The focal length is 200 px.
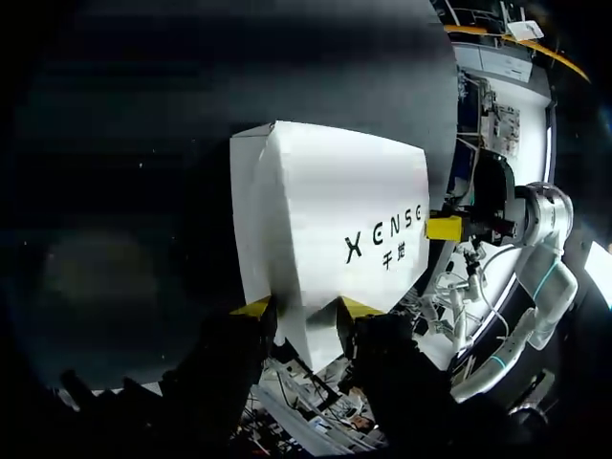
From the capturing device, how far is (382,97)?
17.2 centimetres

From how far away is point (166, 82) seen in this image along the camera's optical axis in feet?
0.21

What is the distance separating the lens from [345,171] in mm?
97

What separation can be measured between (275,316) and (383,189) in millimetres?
103

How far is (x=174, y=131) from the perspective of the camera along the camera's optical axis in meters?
0.08

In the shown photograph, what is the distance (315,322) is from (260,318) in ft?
0.10

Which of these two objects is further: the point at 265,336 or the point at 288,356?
the point at 288,356

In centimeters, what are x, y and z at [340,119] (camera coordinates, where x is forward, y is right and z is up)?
(14.7, 2.7, 8.6)

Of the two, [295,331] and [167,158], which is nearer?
[167,158]

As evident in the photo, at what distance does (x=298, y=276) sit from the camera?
86 mm

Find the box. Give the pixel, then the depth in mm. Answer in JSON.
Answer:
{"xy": [325, 211], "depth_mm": 91}

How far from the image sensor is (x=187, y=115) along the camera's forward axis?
0.08 metres

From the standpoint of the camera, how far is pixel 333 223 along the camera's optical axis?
95mm

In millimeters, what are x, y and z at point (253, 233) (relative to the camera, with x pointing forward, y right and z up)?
(101, -28, -5)

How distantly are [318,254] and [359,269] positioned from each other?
35 mm

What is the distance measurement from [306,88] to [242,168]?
7.7cm

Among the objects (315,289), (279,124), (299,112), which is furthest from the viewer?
(299,112)

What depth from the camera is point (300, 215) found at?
83 millimetres
